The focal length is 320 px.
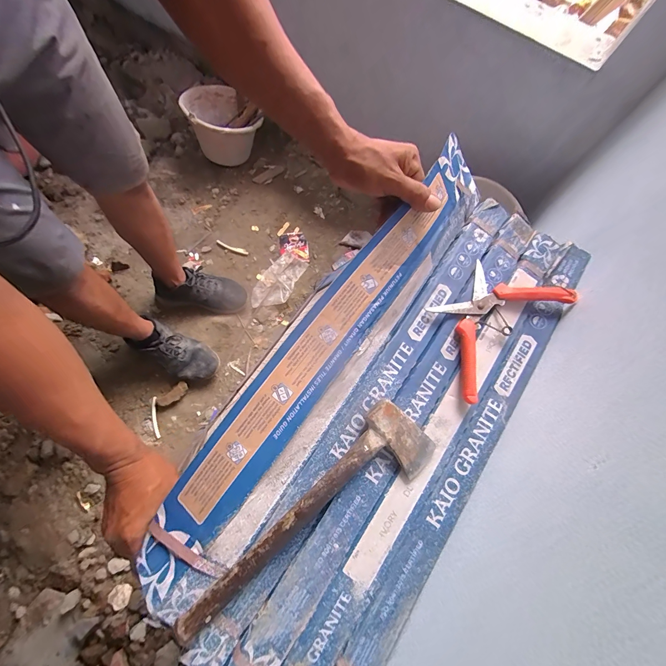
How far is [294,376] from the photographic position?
13.37 inches

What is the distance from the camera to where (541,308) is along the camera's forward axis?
39.5cm

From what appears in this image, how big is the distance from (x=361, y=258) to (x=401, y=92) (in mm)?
740

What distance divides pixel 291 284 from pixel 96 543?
0.84m

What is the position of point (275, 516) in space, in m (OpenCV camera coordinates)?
(-0.058, 0.184, 0.318)

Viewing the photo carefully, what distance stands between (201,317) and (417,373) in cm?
75.5

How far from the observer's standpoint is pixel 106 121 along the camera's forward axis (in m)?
0.49

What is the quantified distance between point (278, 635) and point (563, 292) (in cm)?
46.4

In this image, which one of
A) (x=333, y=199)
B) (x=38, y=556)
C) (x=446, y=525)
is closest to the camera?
(x=446, y=525)

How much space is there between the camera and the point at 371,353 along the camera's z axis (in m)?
0.37

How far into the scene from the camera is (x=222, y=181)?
3.584 feet

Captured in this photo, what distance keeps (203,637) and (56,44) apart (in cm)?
67.7

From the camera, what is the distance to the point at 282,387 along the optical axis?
1.102 feet

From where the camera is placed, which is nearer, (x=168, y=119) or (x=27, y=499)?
(x=27, y=499)

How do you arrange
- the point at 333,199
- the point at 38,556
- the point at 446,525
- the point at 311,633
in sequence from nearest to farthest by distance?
the point at 311,633
the point at 446,525
the point at 38,556
the point at 333,199

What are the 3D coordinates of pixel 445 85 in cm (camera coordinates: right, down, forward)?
(27.7, -60.7, 77.9)

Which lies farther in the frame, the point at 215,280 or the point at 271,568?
the point at 215,280

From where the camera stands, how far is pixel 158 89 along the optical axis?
3.893ft

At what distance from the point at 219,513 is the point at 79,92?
22.86 inches

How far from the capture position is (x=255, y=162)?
44.08 inches

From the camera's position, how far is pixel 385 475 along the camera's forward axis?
33.3cm

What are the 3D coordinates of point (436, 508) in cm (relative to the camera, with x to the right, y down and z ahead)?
(10.7, 18.2, 33.0)

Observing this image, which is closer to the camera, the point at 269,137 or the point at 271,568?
the point at 271,568
